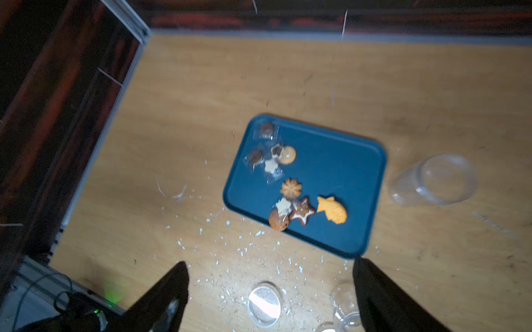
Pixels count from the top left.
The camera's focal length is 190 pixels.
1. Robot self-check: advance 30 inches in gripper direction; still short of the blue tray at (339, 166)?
no
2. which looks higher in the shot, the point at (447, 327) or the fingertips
the fingertips
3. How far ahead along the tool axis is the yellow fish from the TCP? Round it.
9 inches
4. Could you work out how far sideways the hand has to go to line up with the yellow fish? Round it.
right by 5 inches
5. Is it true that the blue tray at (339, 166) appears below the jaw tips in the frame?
no
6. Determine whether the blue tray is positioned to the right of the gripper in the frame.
yes
